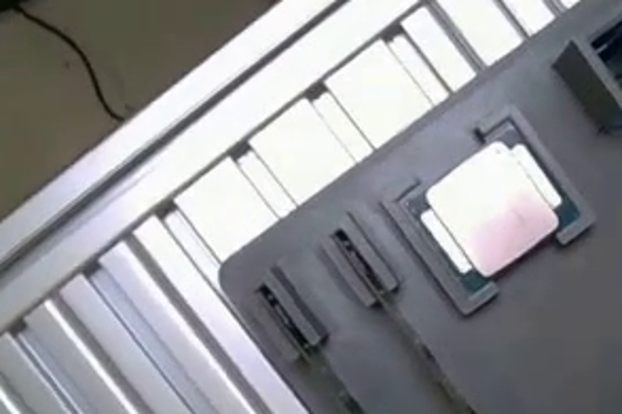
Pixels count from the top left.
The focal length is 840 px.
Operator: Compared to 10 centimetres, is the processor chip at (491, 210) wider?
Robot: no
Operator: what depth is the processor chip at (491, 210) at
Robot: 32.4 centimetres
